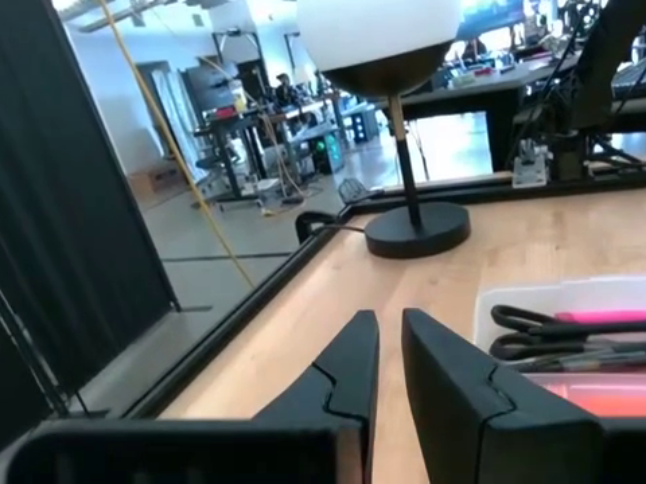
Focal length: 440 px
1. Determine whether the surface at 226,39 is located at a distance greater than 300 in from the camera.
no
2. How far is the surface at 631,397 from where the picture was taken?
approx. 9.7 in
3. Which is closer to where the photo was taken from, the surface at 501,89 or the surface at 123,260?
the surface at 501,89
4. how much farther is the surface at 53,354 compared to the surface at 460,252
approx. 60.8 in
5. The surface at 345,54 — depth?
approx. 19.9 in
